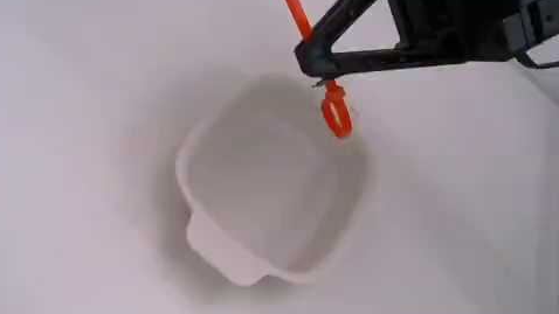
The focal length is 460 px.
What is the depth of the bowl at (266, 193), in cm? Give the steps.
Physical span ≈ 14.5 cm
Edges: (205, 119), (333, 257)
Span in pixels = sqrt((333 - 205)^2 + (257 - 119)^2) = 188 px
Distance from the camera = focal length * physical span / span in pixels = 460 * 14.5 / 188 = 35.5 cm
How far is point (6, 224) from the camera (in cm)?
28.5
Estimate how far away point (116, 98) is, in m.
0.374
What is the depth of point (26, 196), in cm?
29.9
